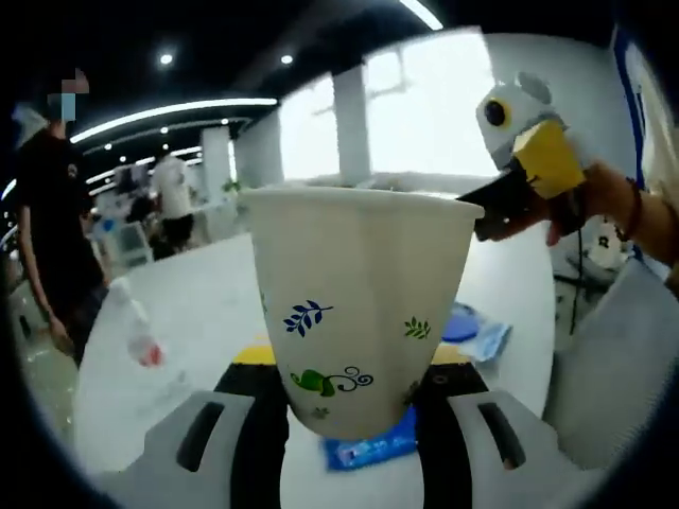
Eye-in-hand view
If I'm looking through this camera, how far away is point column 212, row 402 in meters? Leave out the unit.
0.052
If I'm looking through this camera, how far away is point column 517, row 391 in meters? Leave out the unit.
0.179
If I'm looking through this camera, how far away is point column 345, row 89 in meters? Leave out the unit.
2.690
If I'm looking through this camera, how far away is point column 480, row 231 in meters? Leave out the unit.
0.156
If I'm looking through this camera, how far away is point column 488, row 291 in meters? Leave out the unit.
0.407
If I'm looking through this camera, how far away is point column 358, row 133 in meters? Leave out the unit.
2.818
